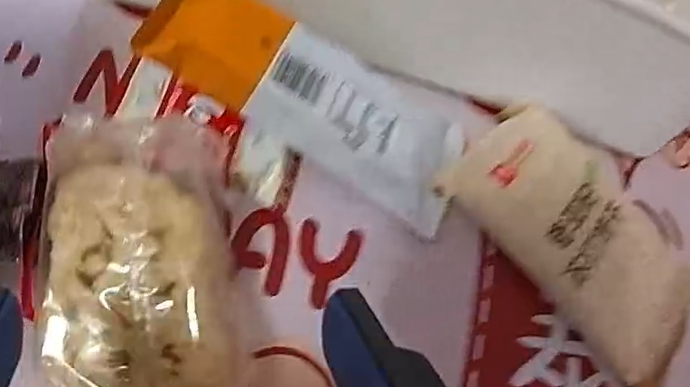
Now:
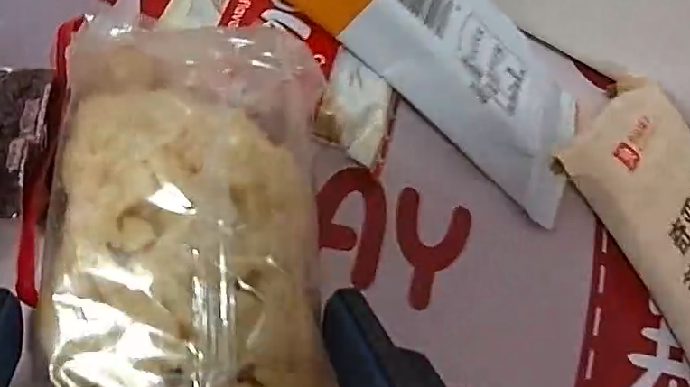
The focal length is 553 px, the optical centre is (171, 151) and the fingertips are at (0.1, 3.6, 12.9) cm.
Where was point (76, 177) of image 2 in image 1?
[55, 230]
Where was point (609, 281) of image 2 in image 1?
[496, 277]
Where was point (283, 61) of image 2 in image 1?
[193, 139]
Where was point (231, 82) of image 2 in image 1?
[158, 157]
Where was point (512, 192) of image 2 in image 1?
[399, 214]
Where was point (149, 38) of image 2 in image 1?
[106, 128]
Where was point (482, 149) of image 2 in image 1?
[367, 183]
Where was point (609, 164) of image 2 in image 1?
[484, 183]
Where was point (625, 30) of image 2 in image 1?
[504, 67]
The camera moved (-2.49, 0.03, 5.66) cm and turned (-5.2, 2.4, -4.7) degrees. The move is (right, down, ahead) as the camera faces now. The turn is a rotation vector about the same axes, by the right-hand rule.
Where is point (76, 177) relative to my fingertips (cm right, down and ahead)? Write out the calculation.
In image 1: (55, 230)
Lens distortion: small
Corrected for the turn = (55, 230) rotated by (5.2, -2.4, 4.7) degrees = (28, 169)
Parallax in x = 28 − 76 = -48 px
Pixels from centre = 28 − 171 = -143 px
Depth = (focal length × move right − pixels from centre × move ahead) / parallax = (553 × (-2.49) − (-143) × 5.66) / (-48) = (-1376.97 − (-809.38)) / (-48) = -567.59 / (-48) = 11.8 cm
Right of the camera = (x − centre x) × depth / focal length = (76 − 171) × 11.8 / 553 = -2.0 cm
Down from the camera = (y − centre y) × depth / focal length = (177 − 151) × 11.8 / 553 = 0.6 cm
From the fingertips = (right, down, depth) − fingertips = (-2.0, 0.6, 11.8) − (0.1, 3.6, 12.9) = (-2.1, -3.0, -1.1) cm
Between the fingers? no
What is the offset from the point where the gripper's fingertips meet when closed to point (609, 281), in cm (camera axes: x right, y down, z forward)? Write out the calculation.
In image 1: (496, 277)
Lens distortion: too large to triangulate
Estimated depth ≈ 12.5 cm
Right of the camera ≈ 13.3 cm
Down from the camera ≈ 3.9 cm
From the fingertips = (right, down, depth) − fingertips = (13.3, 3.9, 12.5) − (0.1, 3.6, 12.9) = (13.2, 0.3, -0.4) cm
Between the fingers? no
